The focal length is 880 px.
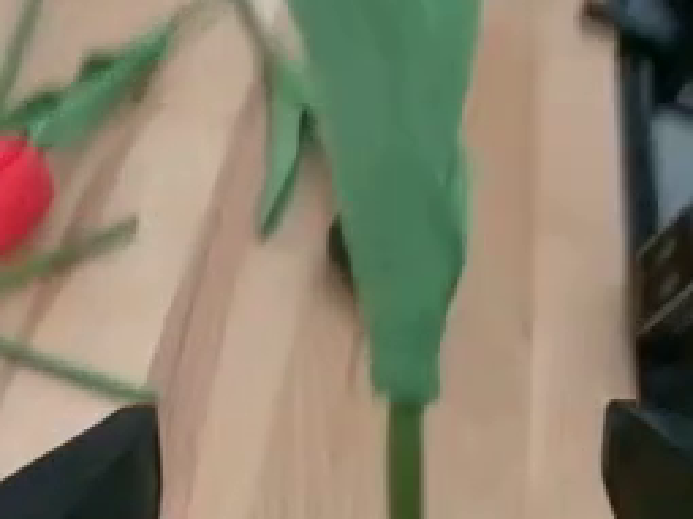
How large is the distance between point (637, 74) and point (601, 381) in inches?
8.72

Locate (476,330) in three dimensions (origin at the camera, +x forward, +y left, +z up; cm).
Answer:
(36.3, -5.3, -2.9)

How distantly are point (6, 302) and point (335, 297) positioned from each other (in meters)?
0.125

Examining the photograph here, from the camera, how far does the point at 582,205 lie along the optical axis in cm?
43.0

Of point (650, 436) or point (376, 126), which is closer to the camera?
point (650, 436)

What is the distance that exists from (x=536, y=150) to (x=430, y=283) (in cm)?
34.5

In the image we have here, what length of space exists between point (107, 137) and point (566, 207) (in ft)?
0.703

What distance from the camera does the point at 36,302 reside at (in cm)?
31.3

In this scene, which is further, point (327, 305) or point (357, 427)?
point (327, 305)

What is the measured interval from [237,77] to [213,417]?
181mm

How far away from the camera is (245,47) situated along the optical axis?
434 mm

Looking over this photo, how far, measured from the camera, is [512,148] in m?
0.442

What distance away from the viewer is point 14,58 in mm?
387

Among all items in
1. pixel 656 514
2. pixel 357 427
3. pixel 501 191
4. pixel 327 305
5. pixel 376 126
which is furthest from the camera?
pixel 501 191

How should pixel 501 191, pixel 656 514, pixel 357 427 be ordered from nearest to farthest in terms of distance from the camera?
1. pixel 656 514
2. pixel 357 427
3. pixel 501 191

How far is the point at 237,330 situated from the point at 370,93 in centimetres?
22.7

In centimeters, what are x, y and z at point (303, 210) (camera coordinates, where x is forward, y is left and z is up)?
(37.7, 1.9, 2.1)

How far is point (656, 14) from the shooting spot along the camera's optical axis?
54.3 centimetres

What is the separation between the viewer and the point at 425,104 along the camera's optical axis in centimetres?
11.3

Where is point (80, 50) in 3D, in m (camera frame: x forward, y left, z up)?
(0.402, 0.123, 0.096)

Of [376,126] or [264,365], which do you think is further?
[264,365]

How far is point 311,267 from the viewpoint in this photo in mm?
359

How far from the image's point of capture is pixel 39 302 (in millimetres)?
314
